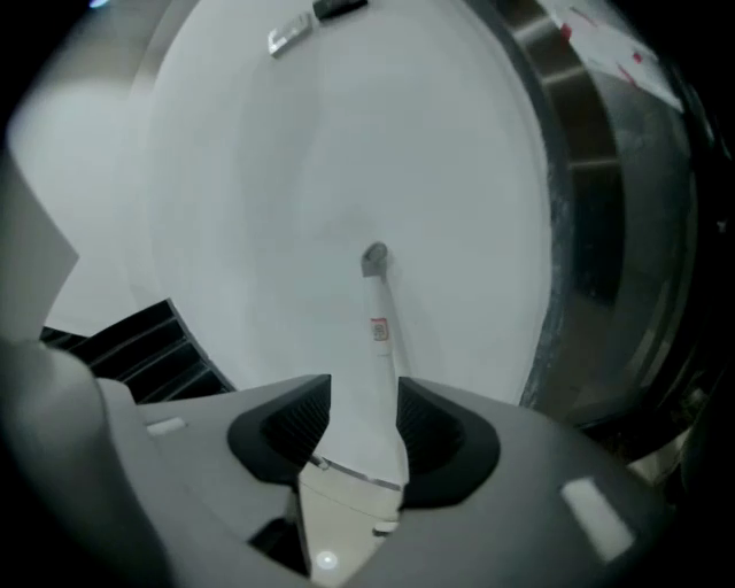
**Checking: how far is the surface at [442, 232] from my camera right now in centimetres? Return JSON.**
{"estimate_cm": 17.2}

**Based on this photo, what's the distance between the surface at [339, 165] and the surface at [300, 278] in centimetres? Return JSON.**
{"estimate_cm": 17.4}

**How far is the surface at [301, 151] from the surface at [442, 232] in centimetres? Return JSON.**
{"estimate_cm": 21.7}

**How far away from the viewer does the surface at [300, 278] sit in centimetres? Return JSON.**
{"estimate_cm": 26.8}

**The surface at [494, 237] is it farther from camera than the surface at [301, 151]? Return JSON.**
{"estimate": false}

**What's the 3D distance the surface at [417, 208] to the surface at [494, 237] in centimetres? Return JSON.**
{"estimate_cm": 8.7}

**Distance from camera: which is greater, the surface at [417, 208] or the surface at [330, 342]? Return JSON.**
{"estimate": "surface at [330, 342]"}

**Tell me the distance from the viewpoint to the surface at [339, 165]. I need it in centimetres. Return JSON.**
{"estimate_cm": 18.4}

